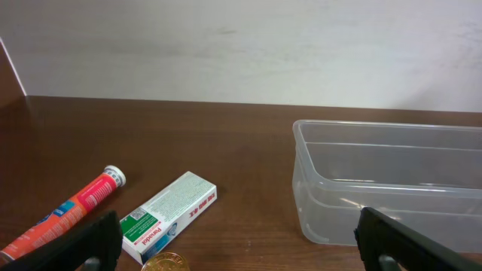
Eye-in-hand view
Should a centred tool travel away from or towards the left side of the frame to grab the orange tube?
towards
If the gripper is at the image centre, which way, right or left, must it move in the image to get away from the orange tube?
right
With x growing to the right, is centre_x minus the box near x=154, y=223's x less than zero?
no
